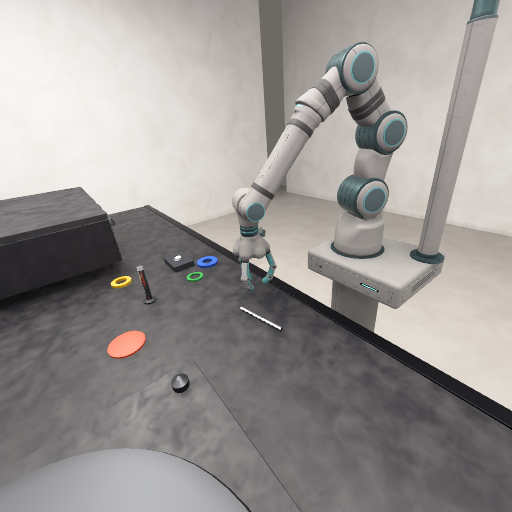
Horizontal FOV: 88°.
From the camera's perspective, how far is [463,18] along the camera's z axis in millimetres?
2595

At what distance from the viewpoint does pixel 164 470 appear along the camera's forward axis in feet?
1.202

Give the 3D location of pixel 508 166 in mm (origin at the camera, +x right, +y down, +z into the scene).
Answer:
(2575, -913, 2687)

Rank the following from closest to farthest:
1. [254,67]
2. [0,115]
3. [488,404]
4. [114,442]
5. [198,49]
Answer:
[114,442], [488,404], [0,115], [198,49], [254,67]

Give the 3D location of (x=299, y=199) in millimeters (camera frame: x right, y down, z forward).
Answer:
(800, -1040, 4849)

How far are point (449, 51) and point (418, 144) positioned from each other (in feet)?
2.991

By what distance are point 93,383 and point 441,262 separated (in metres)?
0.994

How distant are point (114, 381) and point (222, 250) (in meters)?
0.723

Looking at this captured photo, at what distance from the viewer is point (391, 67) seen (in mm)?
3219

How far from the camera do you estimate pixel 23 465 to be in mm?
440

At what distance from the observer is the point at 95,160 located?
305.9 cm

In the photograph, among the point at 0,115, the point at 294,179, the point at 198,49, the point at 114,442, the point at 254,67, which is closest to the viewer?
the point at 114,442

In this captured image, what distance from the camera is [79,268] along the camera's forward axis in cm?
103.8

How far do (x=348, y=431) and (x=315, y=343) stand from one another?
0.225 m

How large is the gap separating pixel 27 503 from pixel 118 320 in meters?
0.541

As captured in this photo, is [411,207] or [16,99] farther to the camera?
[411,207]

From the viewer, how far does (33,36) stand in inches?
97.21

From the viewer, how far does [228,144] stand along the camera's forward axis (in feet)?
13.121

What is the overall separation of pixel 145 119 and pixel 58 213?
266.8 centimetres

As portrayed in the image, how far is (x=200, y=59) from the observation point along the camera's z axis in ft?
11.135

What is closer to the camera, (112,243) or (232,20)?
(112,243)

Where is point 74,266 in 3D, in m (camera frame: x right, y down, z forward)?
(-0.706, 0.041, 1.026)

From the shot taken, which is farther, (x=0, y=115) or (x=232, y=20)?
(x=232, y=20)
